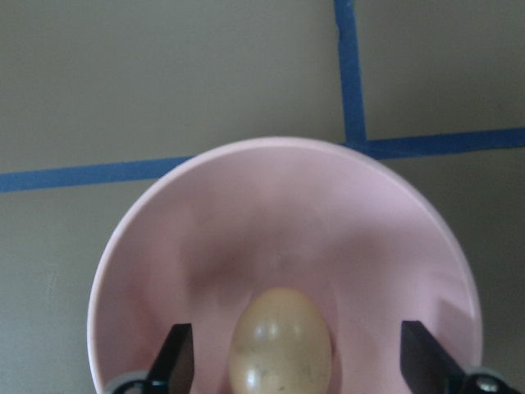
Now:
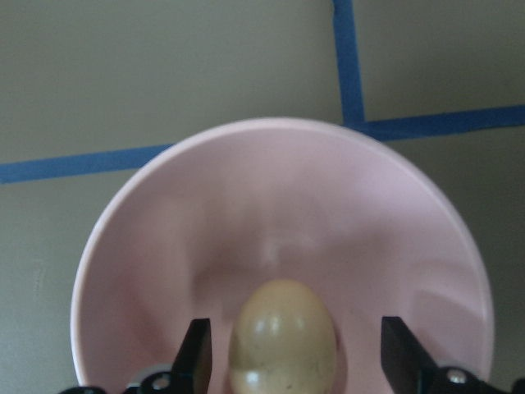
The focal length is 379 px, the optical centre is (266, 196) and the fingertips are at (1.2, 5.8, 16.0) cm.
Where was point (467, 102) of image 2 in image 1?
[463, 124]
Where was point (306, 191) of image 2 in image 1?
[309, 205]
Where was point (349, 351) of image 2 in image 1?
[344, 357]
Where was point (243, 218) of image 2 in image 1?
[246, 230]
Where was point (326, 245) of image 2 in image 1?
[327, 256]
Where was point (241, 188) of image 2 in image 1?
[248, 201]
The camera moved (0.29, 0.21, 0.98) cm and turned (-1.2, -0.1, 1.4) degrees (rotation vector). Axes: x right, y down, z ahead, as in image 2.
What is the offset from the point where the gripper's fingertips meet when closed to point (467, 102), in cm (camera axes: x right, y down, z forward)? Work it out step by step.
Same point in image 1: (463, 124)
Lens distortion: small
Without the rotation = (463, 124) rotated by (1.2, 0.1, -1.4) degrees = (463, 111)
Parallax in y = 111 - 102 = 9 px, too small to triangulate
Estimated depth ≈ 17.2 cm
Right of the camera = (x - centre x) * depth / focal length = (467 - 266) * 17.2 / 379 = 9.1 cm
Down from the camera = (y - centre y) * depth / focal length = (102 - 196) * 17.2 / 379 = -4.3 cm
From the fingertips = (right, down, depth) - fingertips = (9.1, -4.3, 17.2) - (1.2, 5.8, 16.0) = (7.9, -10.1, 1.2) cm
Would closing now pinch that exact spot? no
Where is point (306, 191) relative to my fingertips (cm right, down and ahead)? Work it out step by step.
Same point in image 1: (309, 205)
Lens distortion: small
Without the rotation = (309, 205) rotated by (1.2, 0.1, -1.4) degrees = (310, 196)
Parallax in y = 196 - 191 = 5 px, too small to triangulate
Estimated depth ≈ 15.5 cm
Right of the camera = (x - centre x) * depth / focal length = (306 - 266) * 15.5 / 379 = 1.6 cm
Down from the camera = (y - centre y) * depth / focal length = (191 - 196) * 15.5 / 379 = -0.2 cm
From the fingertips = (right, down, depth) - fingertips = (1.6, -0.2, 15.5) - (1.2, 5.8, 16.0) = (0.4, -6.0, -0.5) cm
Would closing now pinch that exact spot? no
